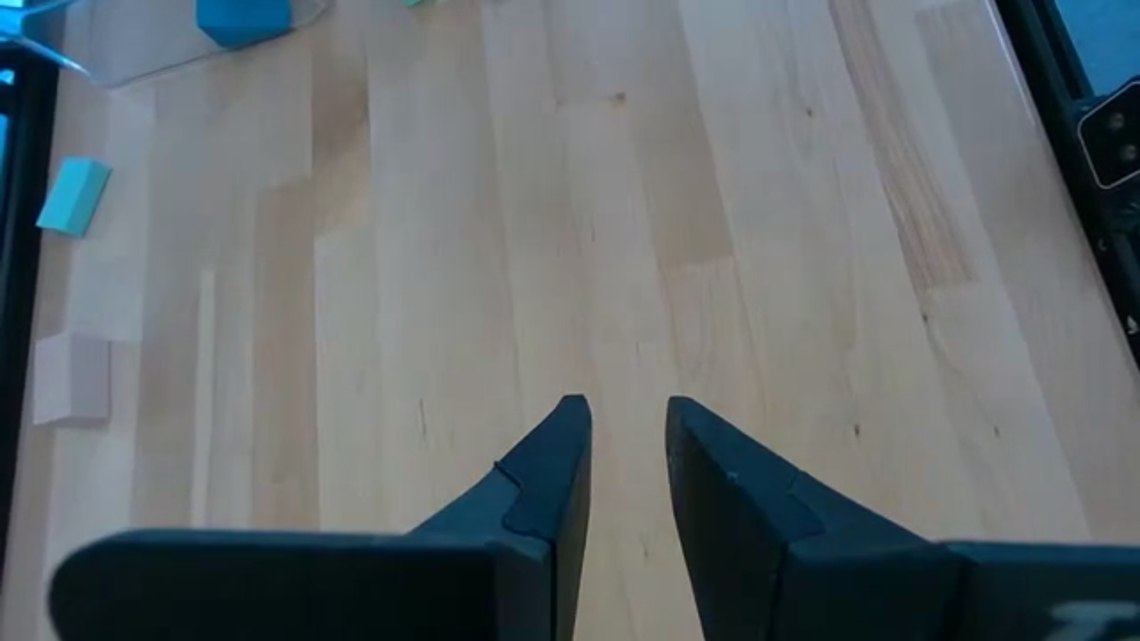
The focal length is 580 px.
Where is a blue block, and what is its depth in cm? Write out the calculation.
Pixel: (81, 180)
Edges: (60, 229), (90, 159)
Apparent span = √((90 - 60)² + (229 - 159)²) = 76 px
True span ≈ 5.9 cm
Distance from the camera = focal length × true span / apparent span = 580 × 5.9 / 76 = 45.0 cm
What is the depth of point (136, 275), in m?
0.431
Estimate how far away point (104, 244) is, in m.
0.443
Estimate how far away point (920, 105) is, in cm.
35.2
